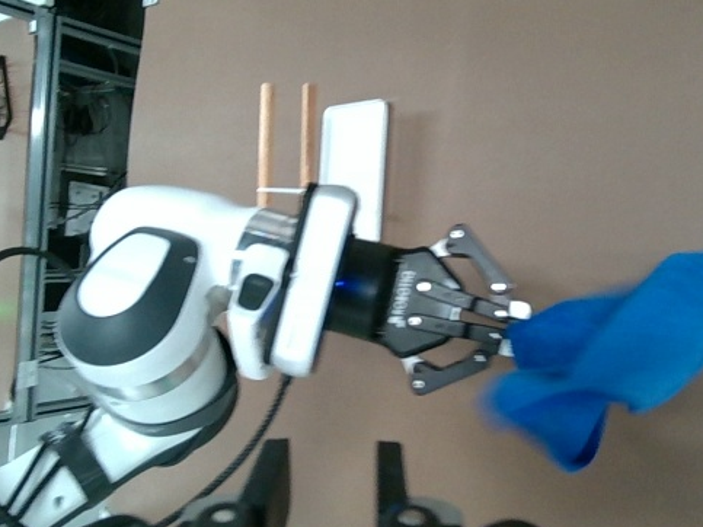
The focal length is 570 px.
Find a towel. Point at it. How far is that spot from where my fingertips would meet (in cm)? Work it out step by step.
Where the fingertips would meet: pixel (333, 475), depth ~ 16.4 cm
Towel: pixel (629, 355), depth ~ 39.1 cm
Ahead = object depth - fingertip depth = 39.1 - 16.4 = 22.7 cm
Right of the fingertips ~ 19.1 cm
Down from the fingertips ~ 0.0 cm
Total distance = sqrt(ahead**2 + right**2 + down**2) = sqrt(22.7**2 + 19.1**2 + 0.0**2) = 29.7 cm
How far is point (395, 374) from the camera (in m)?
0.702
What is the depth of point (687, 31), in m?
0.485
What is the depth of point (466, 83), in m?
0.637
